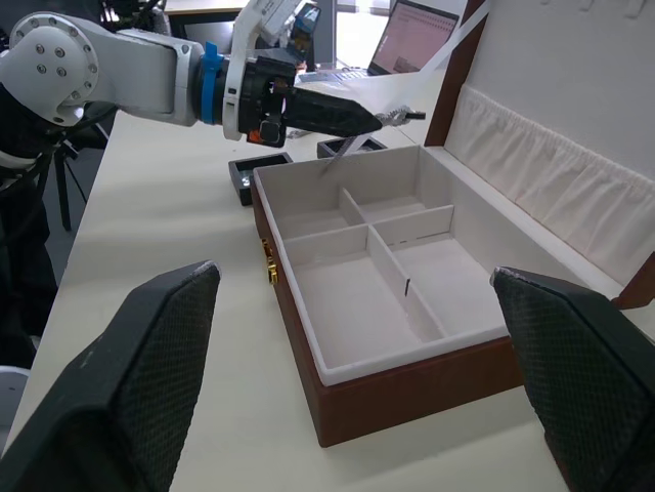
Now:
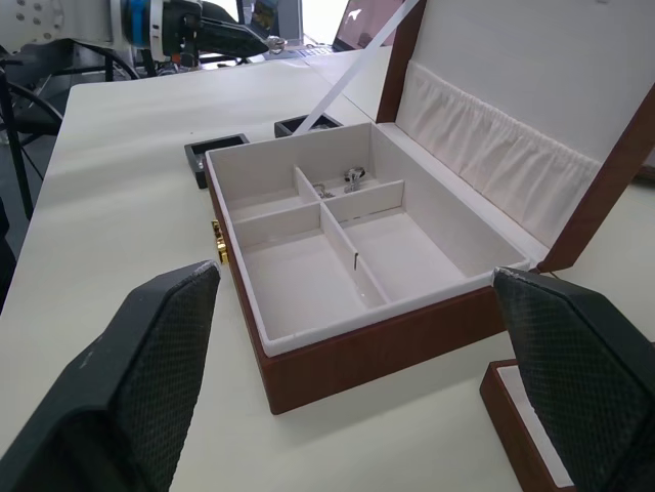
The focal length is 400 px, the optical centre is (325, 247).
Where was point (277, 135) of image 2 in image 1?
[321, 155]
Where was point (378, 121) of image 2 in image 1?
[426, 144]
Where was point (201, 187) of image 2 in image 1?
[244, 204]
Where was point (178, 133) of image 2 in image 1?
[221, 150]
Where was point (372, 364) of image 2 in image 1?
[428, 399]
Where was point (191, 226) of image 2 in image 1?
[235, 242]
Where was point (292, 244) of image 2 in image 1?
[338, 266]
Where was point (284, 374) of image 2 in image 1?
[338, 405]
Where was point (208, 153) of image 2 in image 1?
[256, 170]
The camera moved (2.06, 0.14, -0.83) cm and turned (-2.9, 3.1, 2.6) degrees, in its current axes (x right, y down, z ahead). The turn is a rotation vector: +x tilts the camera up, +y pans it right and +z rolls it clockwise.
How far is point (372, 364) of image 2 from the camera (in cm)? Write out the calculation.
Same point in image 1: (428, 399)
Lens distortion: small
Without the rotation = (428, 399) rotated by (2.9, -3.1, -2.6) degrees = (410, 370)
Disparity in x = 410 - 372 = 38 px
Pixels from centre = 410 - 325 = 85 px
Depth = (focal length * move right - pixels from centre * move ahead) / disparity = (400 * 2.06 - 85 * (-0.83)) / 38 = (824 - (-70.55)) / 38 = 894.55 / 38 = 23.5 cm
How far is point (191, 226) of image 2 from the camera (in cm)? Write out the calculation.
Same point in image 1: (235, 242)
Lens distortion: small
Without the rotation = (235, 242) rotated by (2.9, -3.1, -2.6) degrees = (211, 226)
Disparity in x = 211 - 191 = 20 px
Pixels from centre = 211 - 325 = -114 px
Depth = (focal length * move right - pixels from centre * move ahead) / disparity = (400 * 2.06 - (-114) * (-0.83)) / 20 = (824 - 94.62) / 20 = 729.38 / 20 = 36.5 cm
